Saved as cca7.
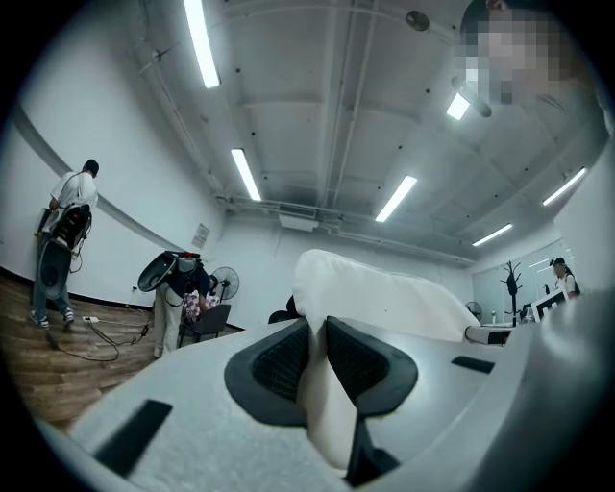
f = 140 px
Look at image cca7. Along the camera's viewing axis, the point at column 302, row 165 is 8.6 ft out.
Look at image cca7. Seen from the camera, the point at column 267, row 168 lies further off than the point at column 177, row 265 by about 5.6 ft.
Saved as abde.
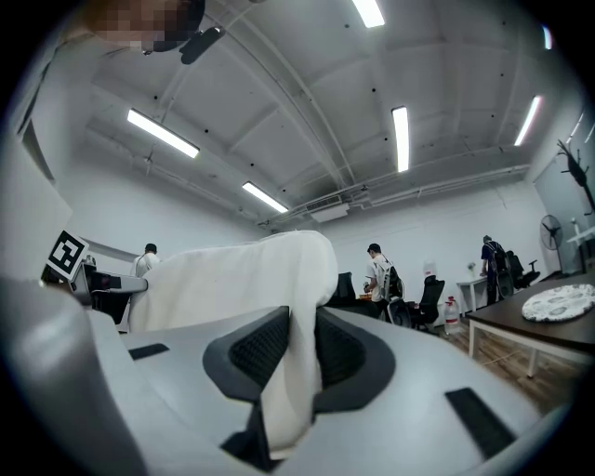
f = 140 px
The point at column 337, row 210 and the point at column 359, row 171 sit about 3.6 ft from each other.
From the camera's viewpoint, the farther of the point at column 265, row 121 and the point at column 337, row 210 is the point at column 337, row 210.
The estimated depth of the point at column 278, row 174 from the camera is 9.6 ft.
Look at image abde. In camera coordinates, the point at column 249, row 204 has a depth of 11.7 ft.
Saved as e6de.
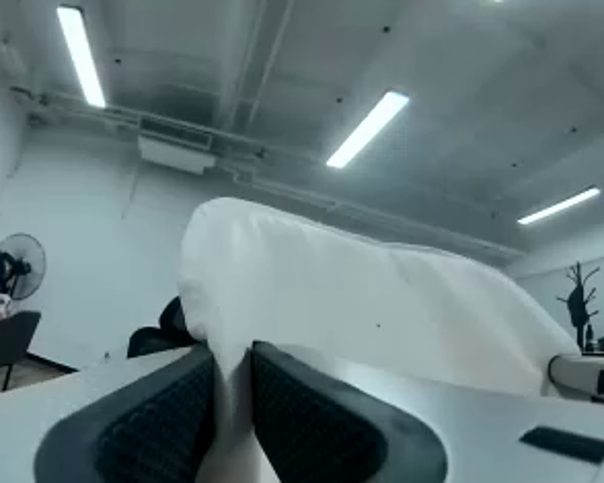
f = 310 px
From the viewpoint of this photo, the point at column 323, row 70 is 9.7 ft away.
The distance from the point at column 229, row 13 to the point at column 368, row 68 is 4.9 ft.
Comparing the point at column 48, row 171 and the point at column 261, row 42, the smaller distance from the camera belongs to the point at column 261, row 42.
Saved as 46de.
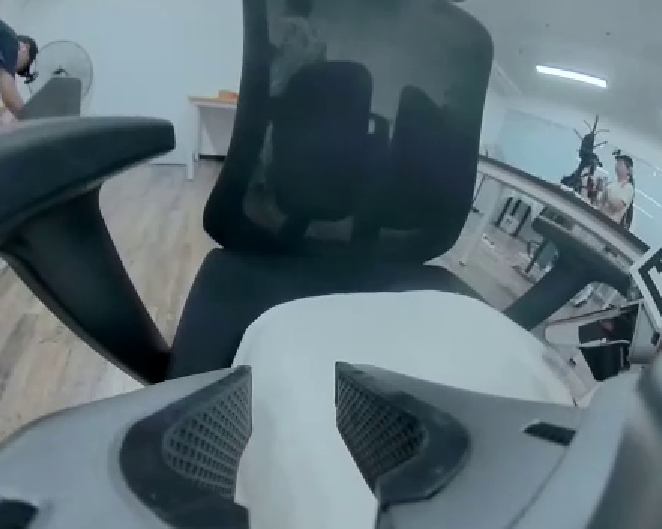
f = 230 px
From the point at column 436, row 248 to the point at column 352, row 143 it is 0.9 ft.
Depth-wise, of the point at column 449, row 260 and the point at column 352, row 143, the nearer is the point at column 352, row 143.
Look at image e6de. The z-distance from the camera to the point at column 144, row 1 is 6.4 ft.
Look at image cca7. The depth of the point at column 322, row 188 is 9.6 ft.
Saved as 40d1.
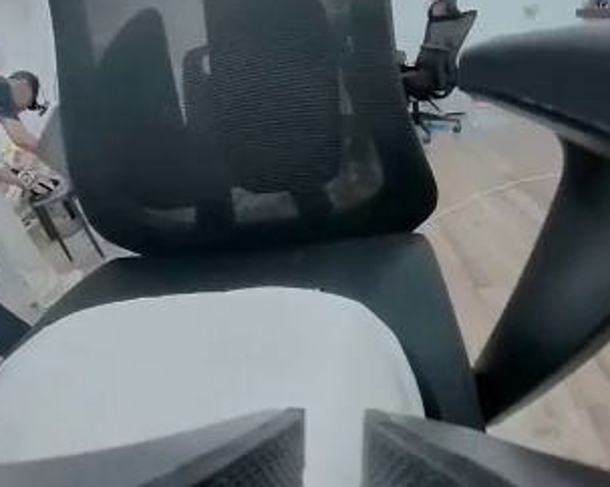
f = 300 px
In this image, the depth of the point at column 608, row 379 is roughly 1.5 ft.
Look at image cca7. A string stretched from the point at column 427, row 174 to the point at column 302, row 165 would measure 8.2 ft.
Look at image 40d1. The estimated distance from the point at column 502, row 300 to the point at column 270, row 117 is 2.6 ft.
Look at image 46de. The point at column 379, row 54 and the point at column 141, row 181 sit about 6.9 ft from each other.
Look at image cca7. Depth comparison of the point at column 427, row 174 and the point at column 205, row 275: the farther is the point at column 427, row 174.
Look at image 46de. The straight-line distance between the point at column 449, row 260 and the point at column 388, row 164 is 5.3 ft.
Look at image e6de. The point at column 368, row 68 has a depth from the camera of 9.5 ft.
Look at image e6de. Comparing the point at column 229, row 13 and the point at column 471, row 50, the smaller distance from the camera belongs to the point at column 229, row 13.
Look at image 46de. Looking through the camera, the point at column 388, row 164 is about 1.1 ft away.
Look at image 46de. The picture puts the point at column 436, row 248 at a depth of 1.5 ft.
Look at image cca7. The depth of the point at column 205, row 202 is 9.7 ft.
